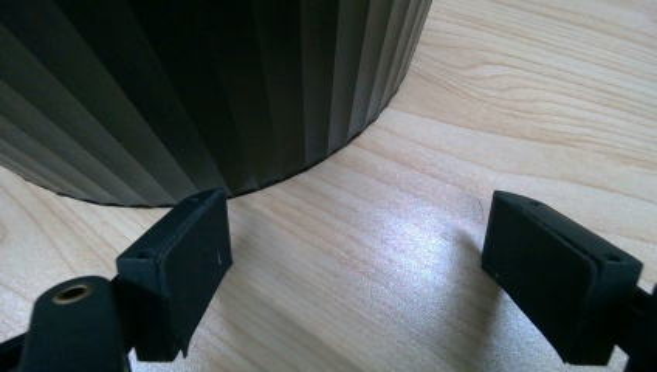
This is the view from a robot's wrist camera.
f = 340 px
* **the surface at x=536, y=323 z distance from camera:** 7.1 cm
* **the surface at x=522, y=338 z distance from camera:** 9.2 cm
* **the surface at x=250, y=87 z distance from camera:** 7.2 cm
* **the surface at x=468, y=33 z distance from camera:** 15.4 cm
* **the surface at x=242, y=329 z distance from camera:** 9.2 cm
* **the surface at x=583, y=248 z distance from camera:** 6.1 cm
